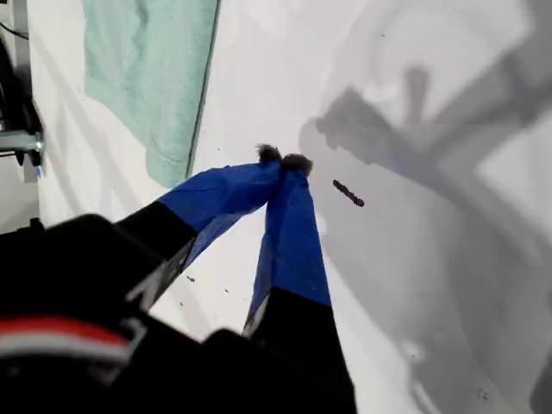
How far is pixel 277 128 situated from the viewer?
0.170 m

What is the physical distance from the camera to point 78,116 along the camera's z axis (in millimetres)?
419

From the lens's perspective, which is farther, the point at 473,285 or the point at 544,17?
the point at 473,285

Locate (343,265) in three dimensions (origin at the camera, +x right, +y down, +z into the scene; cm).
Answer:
(2.7, 2.2, 16.3)

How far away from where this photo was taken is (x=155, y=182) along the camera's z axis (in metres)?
0.291

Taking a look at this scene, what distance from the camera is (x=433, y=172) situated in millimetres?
120

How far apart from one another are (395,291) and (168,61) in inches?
6.23

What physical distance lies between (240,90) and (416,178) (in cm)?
9.1

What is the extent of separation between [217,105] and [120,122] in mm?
150

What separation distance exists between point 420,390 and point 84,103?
361 millimetres

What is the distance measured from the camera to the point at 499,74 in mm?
100

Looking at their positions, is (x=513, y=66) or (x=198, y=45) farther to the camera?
(x=198, y=45)

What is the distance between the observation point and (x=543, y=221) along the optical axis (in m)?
0.102

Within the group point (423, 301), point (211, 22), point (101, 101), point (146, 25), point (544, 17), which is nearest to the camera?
point (544, 17)

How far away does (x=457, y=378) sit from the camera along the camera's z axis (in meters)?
0.137

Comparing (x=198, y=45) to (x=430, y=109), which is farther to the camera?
(x=198, y=45)

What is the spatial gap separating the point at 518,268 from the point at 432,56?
0.195ft

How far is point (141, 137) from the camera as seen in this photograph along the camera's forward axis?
0.946ft

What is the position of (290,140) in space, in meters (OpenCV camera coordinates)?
(0.007, -0.026, 0.165)

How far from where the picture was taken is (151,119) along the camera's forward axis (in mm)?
263

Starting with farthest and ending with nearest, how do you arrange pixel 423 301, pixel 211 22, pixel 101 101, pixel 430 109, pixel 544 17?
pixel 101 101 → pixel 211 22 → pixel 423 301 → pixel 430 109 → pixel 544 17

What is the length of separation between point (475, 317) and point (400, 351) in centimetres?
3.7

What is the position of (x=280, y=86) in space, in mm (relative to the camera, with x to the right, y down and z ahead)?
(3, -46, 161)
